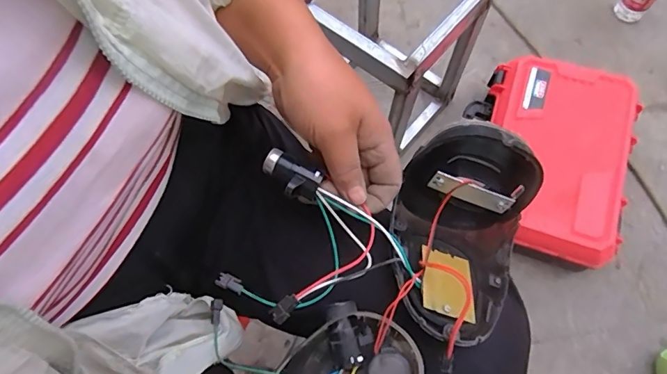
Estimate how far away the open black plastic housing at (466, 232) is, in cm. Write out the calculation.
Opposite edges: (490, 122), (424, 332)
Real span: about 17.0 cm
Apparent span = sqrt((490 - 424)^2 + (332 - 122)^2) = 220 px
Focal length: about 460 px
Distance = focal length * real span / apparent span = 460 * 17.0 / 220 = 35.5 cm
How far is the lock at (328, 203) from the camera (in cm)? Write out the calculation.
Opposite edges: (262, 171), (410, 264)
Real span: about 12.2 cm
Apparent span = sqrt((410 - 262)^2 + (264 - 171)^2) = 175 px
Distance = focal length * real span / apparent span = 460 * 12.2 / 175 = 32.1 cm
